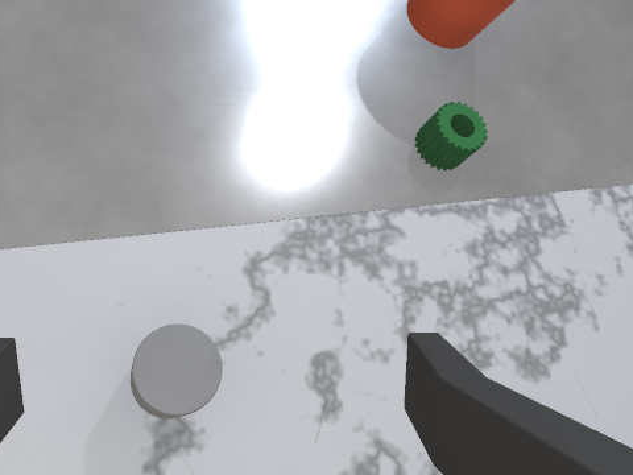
(1) fingers to the gear how far
A: 0.115 m
B: 0.390 m
C: 0.212 m
Solution: C
(2) The cylinder: left or right of the hand?
A: right
B: left
Solution: B
(3) The spot at [493, 145] sideways from the fingers: how far?
A: 0.150 m to the left
B: 0.150 m to the right
Solution: B
(4) How far is the spot at [631, 397] laterally from where the fingertips are?
A: 0.204 m to the right
B: 0.204 m to the left
Solution: A
